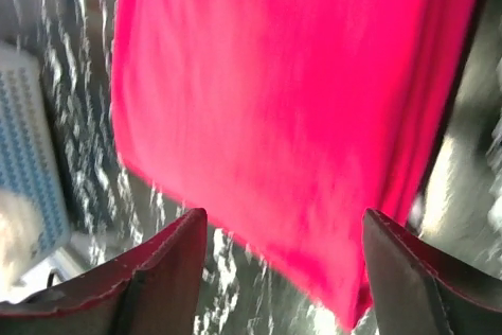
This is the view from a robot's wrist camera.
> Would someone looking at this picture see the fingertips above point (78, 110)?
no
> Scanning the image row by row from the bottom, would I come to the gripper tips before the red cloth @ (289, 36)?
yes
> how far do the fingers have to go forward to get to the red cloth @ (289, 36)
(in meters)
0.073
